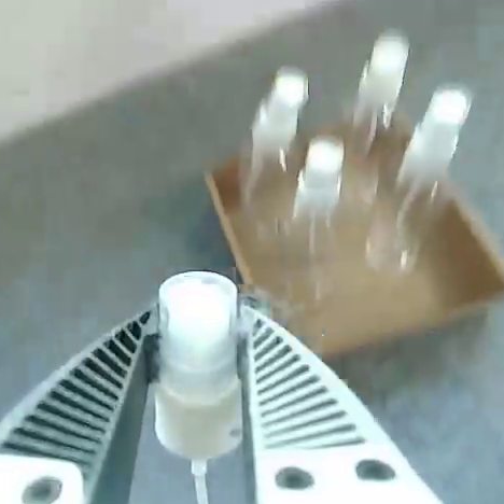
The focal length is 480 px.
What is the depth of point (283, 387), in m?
0.10
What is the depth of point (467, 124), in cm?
40.0
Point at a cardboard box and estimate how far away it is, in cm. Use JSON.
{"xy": [460, 274], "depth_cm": 34.3}
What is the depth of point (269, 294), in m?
0.36
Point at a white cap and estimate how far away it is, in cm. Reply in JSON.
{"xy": [321, 175], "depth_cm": 24.3}
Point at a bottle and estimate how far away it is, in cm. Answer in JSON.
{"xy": [266, 175], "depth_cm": 30.6}
